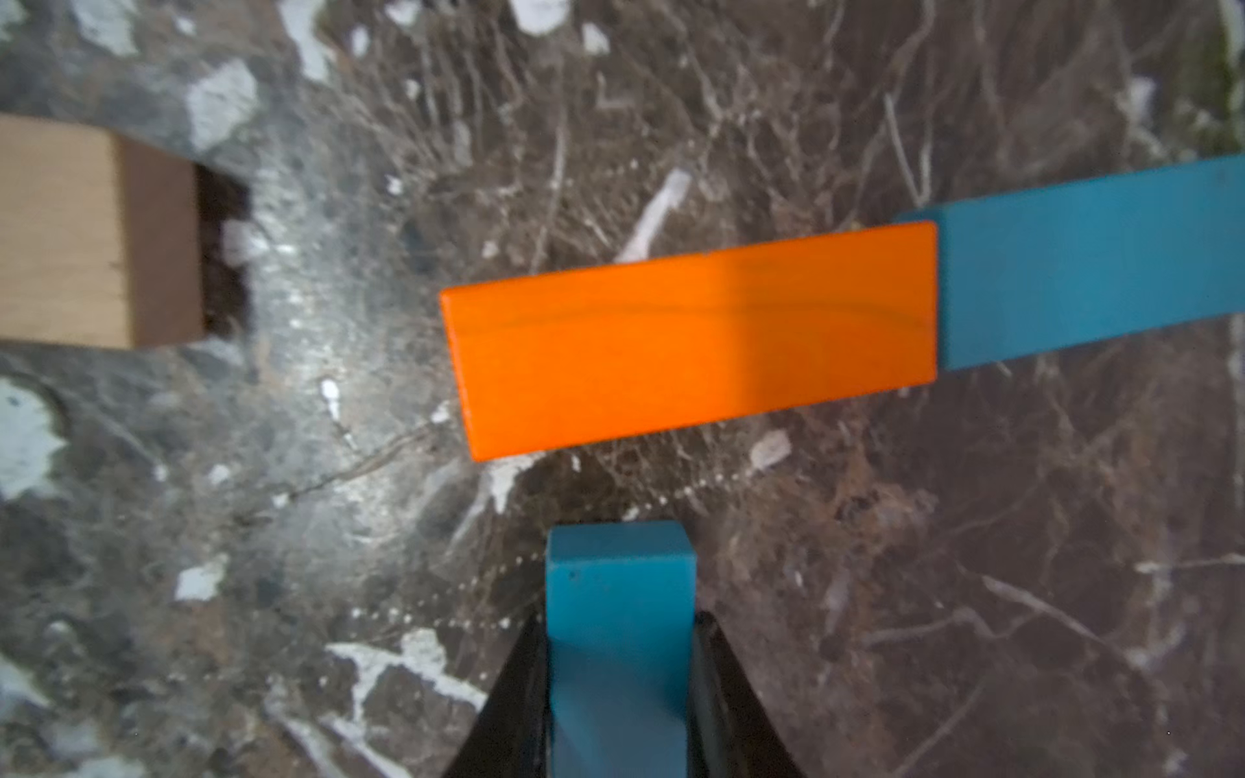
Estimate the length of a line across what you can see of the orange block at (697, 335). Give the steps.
Real span ≈ 8.7 cm
Endpoints: (457, 375), (936, 297)
Apparent span = √((936 - 457)² + (375 - 297)²) = 485 px
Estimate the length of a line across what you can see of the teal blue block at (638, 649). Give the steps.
Real span ≈ 2.7 cm
Endpoints: (550, 649), (690, 649)
Apparent span = 690 - 550 = 140 px
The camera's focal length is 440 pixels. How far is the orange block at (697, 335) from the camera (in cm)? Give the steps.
Depth = focal length · real span / apparent span = 440 · 8.7 / 485 = 7.9 cm
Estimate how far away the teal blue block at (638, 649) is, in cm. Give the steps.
Depth = focal length · real span / apparent span = 440 · 2.7 / 140 = 8.5 cm
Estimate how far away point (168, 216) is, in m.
0.071
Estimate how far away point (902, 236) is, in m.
0.078
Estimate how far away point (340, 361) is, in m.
0.084
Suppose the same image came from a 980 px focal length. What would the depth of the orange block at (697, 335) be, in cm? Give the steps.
Depth = focal length · real span / apparent span = 980 · 8.7 / 485 = 17.6 cm
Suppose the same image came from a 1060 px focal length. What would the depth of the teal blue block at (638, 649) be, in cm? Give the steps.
Depth = focal length · real span / apparent span = 1060 · 2.7 / 140 = 20.4 cm
